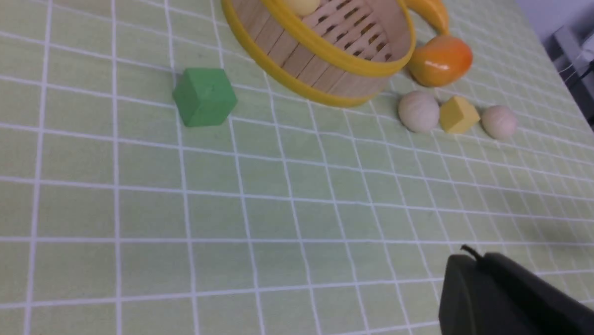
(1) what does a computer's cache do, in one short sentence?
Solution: It keeps frequently used data close at hand so it can be read faster.
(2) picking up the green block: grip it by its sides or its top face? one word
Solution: Sides
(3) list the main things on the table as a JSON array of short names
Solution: ["round basket", "green block", "orange bulbous object", "yellow block", "two pale round objects"]
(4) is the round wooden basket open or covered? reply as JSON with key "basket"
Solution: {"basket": "open"}
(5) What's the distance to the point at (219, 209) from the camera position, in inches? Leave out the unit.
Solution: 13.8
